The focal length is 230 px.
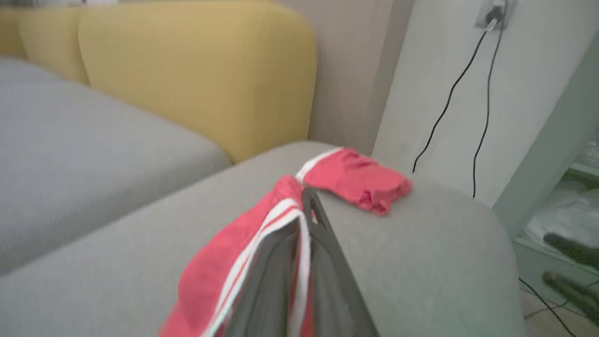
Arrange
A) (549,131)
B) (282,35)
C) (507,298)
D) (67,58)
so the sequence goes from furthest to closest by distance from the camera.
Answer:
(67,58), (549,131), (282,35), (507,298)

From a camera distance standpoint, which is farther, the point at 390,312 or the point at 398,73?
the point at 398,73

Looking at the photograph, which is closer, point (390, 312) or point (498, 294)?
point (390, 312)

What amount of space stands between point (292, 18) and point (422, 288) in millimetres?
664

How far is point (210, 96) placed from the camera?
0.635 metres

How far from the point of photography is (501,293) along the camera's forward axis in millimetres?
281

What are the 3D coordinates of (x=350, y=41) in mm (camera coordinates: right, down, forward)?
(156, -420, 688)

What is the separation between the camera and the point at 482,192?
890mm

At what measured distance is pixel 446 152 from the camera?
0.906 meters

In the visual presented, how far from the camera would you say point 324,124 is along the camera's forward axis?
0.842 m

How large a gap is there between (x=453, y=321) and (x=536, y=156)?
785 millimetres

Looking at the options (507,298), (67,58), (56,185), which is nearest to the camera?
(507,298)

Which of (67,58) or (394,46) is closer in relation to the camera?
(394,46)

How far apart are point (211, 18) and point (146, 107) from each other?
477 millimetres

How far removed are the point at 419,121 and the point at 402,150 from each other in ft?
0.442

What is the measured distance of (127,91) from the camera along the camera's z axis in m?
0.898

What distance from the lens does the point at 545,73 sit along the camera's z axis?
2.200ft

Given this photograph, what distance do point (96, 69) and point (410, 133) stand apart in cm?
143.3

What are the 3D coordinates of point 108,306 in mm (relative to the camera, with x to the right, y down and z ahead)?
(-176, 118, 201)

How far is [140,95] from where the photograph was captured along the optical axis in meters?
0.847

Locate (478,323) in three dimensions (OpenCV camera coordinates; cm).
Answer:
(19.7, 16.0, 24.2)

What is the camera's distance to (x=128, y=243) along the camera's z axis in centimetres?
26.7

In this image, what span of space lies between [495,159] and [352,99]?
0.590 m
